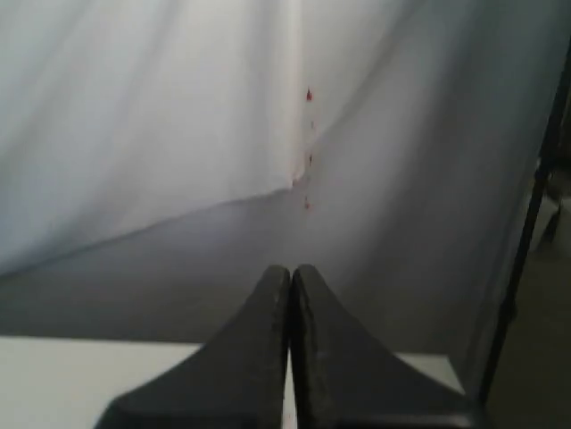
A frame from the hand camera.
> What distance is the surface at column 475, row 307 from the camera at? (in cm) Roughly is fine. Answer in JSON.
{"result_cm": 111}
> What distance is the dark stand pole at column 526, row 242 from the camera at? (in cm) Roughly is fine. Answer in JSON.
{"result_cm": 97}
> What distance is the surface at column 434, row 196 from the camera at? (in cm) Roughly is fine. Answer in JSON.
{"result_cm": 99}
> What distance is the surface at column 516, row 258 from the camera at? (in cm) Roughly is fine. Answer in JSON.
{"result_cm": 100}
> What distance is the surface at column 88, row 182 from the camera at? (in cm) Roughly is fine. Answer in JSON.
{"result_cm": 96}
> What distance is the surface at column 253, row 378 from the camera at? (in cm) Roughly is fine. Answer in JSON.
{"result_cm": 6}
